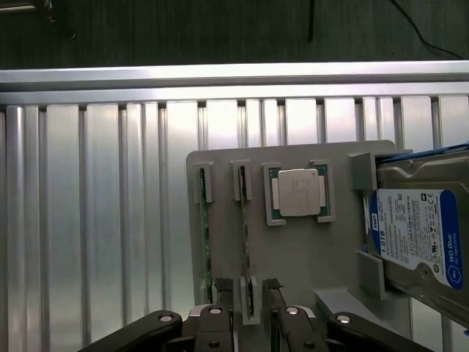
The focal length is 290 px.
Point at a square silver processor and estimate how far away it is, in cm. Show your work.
Location: (298, 185)
Opposite edges: (298, 169), (300, 215)
Size in pixels = √((300 − 298)² + (215 − 169)²) = 46 px
Physical size ≈ 4.3 cm
Depth = focal length × physical size / size in pixels = 290 × 4.3 / 46 = 27.1 cm
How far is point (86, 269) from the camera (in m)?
0.282
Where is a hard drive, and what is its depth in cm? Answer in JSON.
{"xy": [419, 204], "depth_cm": 19.5}
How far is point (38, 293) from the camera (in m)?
0.280
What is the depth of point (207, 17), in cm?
116.0
